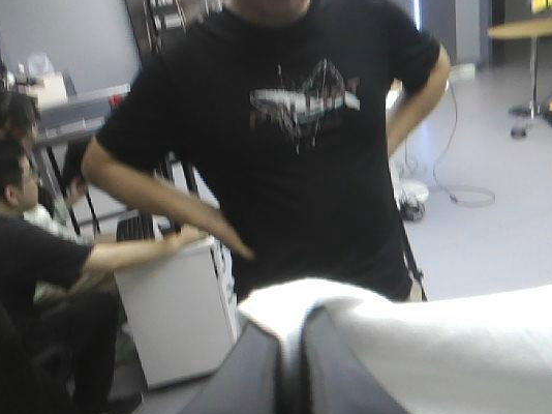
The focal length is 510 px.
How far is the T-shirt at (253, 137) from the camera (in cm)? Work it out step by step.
True size ≈ 49.7 cm
Opposite edges: (109, 120), (386, 154)
Size in the image = √((386 − 109)² + (154 − 120)²) = 279 px
Distance from the camera = focal length × true size / size in the image = 510 × 49.7 / 279 = 90.8 cm
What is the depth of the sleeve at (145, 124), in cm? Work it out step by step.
True size ≈ 15.4 cm
Opposite edges: (121, 159), (172, 86)
Size in the image = √((172 − 121)² + (159 − 86)²) = 89 px
Distance from the camera = focal length × true size / size in the image = 510 × 15.4 / 89 = 88.2 cm
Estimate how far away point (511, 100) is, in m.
5.29
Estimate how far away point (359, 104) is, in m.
0.88
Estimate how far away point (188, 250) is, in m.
2.07
